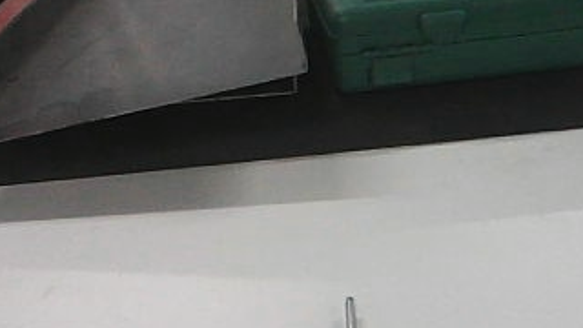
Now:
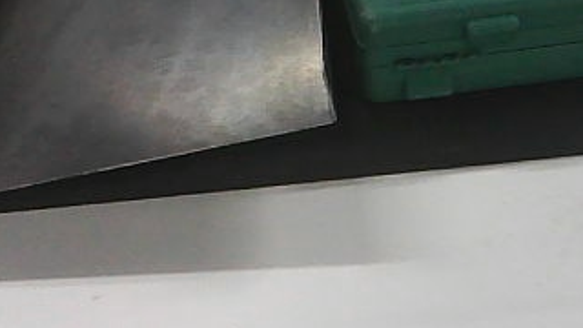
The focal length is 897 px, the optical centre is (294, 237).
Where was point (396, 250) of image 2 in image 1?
[363, 191]
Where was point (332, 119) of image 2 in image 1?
[304, 69]
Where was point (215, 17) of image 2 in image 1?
[210, 39]
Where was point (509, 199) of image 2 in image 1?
[464, 159]
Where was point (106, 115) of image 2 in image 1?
[112, 94]
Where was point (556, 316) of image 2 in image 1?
[503, 222]
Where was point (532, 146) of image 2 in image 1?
[485, 126]
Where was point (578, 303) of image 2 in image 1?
[522, 214]
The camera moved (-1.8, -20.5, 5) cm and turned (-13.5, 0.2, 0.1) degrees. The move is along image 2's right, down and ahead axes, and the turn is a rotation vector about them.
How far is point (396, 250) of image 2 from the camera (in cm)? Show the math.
Match in image 1: (363, 191)
Lens distortion: small
Corrected for the turn = (363, 191) rotated by (13.5, -0.2, -0.1) degrees = (362, -28)
Parallax in y = -28 - 250 = -278 px
Pixels from centre = -28 - 237 = -265 px
Depth = (focal length · move down - pixels from centre · move ahead) / parallax = (897 · (-20.5) - (-265) · 5) / (-278) = (-18388.5 - (-1325)) / (-278) = -17063.5 / (-278) = 61.4 cm
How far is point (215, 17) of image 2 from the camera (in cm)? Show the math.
Match in image 1: (210, 39)
Lens distortion: small
Corrected for the turn = (210, 39) rotated by (13.5, -0.2, -0.1) degrees = (199, -199)
Parallax in y = -199 - 17 = -216 px
Pixels from centre = -199 - 237 = -436 px
Depth = (focal length · move down - pixels from centre · move ahead) / parallax = (897 · (-20.5) - (-436) · 5) / (-216) = (-18388.5 - (-2180)) / (-216) = -16208.5 / (-216) = 75.0 cm
